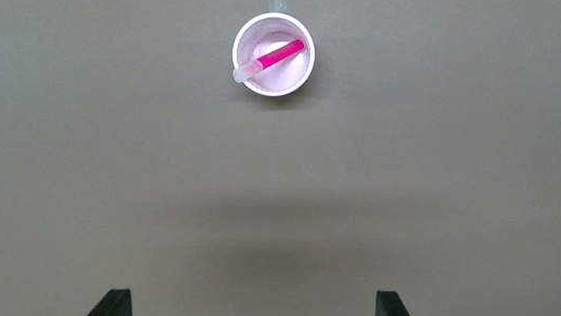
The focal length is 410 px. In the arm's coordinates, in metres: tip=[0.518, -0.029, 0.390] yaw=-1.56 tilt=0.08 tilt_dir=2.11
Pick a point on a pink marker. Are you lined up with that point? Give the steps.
Pink marker: at (258, 64)
Going straight down, the gripper lands at: (293, 153)
Gap right in the image: about -0.034 m
Gap up in the image: about 0.111 m
Image right, in the arm's axes = (cos(yaw), sin(yaw)) = (cos(-1.56), sin(-1.56)) = (0.011, -1.000)
Image up, in the arm's axes = (-sin(yaw), cos(yaw)) = (1.000, 0.011)
Move = gap right * image right + gap up * image up = -0.034 * (0.011, -1.000) + 0.111 * (1.000, 0.011) = (0.111, 0.035) m
Goal = tip + move = (0.518, -0.029) + (0.111, 0.035) = (0.629, 0.006) m
Length of the move = sqrt(0.111^2 + 0.035^2) = 0.116 m
Lined up (within 0.02 m)? 0.116 >= 0.02, so no
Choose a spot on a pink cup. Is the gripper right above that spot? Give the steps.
Pink cup: at (270, 31)
Going straight down, the gripper lands at: (293, 153)
Gap right in the image: about -0.024 m
Gap up in the image: about 0.153 m
Image right, in the arm's axes = (cos(yaw), sin(yaw)) = (cos(-1.56), sin(-1.56)) = (0.011, -1.000)
Image up, in the arm's axes = (-sin(yaw), cos(yaw)) = (1.000, 0.011)
Move = gap right * image right + gap up * image up = -0.024 * (0.011, -1.000) + 0.153 * (1.000, 0.011) = (0.153, 0.026) m
Goal = tip + move = (0.518, -0.029) + (0.153, 0.026) = (0.671, -0.003) m
Length of the move = sqrt(0.153^2 + 0.026^2) = 0.155 m
Lined up (within 0.02 m)? 0.155 >= 0.02, so no
